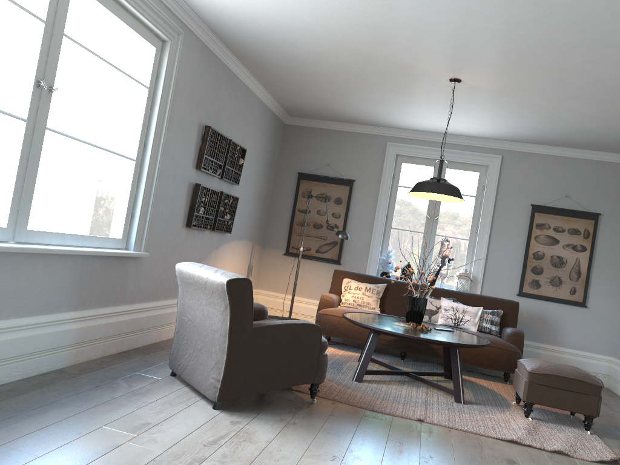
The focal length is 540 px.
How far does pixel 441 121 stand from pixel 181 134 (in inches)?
124

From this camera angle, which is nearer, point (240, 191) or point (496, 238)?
point (240, 191)

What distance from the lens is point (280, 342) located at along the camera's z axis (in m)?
3.33

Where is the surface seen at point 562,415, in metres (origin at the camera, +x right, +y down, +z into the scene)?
(2.08, 1.53, 4.41)

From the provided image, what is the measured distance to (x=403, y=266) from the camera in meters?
6.94

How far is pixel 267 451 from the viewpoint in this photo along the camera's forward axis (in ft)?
8.70

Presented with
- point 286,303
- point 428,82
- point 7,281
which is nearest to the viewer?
point 7,281

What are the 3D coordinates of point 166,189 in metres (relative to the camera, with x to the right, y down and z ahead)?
(-1.20, -0.33, 4.50)

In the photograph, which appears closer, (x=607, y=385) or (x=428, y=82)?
(x=428, y=82)

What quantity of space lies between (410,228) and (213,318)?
4181mm

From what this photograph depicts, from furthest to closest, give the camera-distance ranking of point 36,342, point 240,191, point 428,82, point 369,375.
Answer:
point 240,191 > point 428,82 > point 369,375 > point 36,342

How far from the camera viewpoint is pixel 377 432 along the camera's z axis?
10.6 feet

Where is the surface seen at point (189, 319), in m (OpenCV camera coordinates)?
(-0.80, 0.60, 3.56)

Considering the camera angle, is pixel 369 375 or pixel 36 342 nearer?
pixel 36 342

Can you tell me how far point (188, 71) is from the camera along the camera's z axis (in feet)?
14.9

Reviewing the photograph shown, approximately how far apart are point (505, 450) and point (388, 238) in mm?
3910

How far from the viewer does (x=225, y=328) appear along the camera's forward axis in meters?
3.15

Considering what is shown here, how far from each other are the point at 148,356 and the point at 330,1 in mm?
2929

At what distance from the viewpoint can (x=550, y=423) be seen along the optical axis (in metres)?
4.09

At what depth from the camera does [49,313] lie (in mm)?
3322

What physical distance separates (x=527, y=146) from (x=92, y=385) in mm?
5600

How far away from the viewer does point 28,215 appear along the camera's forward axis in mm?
3079

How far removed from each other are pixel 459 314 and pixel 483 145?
2.28 metres
